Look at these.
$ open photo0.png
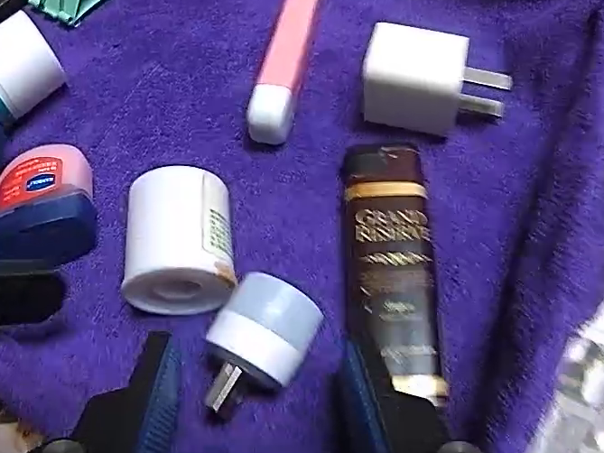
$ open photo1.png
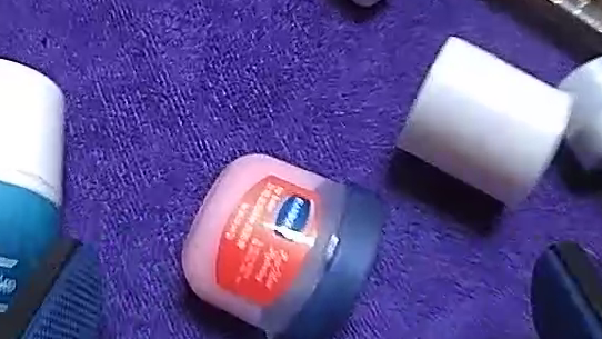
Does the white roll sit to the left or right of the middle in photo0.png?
left

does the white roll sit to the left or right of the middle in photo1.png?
right

